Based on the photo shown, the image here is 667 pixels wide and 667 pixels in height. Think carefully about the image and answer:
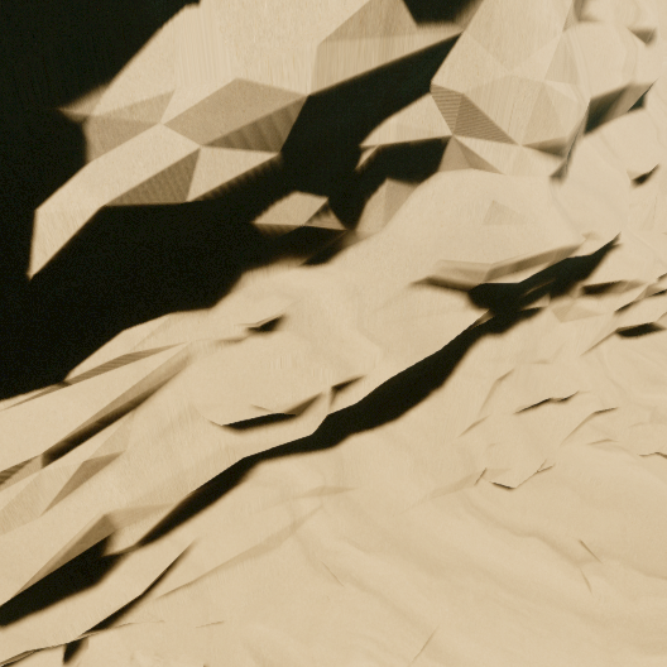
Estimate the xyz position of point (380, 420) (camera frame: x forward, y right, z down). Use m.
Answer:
(8.05, 0.93, 1.75)

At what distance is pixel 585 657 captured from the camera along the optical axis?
8314 millimetres

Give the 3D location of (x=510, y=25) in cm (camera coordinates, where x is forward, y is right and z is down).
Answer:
(474, 194, -337)

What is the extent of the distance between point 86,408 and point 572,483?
10.0m

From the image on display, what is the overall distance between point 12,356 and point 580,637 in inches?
456

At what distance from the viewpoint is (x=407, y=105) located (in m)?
4.71

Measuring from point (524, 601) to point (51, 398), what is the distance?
32.5 ft

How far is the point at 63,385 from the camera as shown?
4770 millimetres

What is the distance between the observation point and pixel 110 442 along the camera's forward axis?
5061 millimetres

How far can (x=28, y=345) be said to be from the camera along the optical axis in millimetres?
4417

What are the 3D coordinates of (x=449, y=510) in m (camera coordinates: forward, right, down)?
(8.82, 2.52, 3.92)

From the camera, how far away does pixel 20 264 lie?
3.73 meters

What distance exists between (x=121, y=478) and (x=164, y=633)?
435 centimetres

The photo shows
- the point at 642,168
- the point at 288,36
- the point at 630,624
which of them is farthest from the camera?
the point at 630,624

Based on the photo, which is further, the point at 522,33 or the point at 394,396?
the point at 394,396

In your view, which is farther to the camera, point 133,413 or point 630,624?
point 630,624

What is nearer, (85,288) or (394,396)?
(85,288)

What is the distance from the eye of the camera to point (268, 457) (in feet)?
23.1

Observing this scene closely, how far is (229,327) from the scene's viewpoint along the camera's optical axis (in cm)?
547

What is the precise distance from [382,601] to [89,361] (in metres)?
6.81

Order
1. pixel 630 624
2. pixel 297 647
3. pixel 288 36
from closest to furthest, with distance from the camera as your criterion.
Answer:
1. pixel 288 36
2. pixel 297 647
3. pixel 630 624

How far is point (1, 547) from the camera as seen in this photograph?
479 centimetres

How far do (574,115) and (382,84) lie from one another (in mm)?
3032
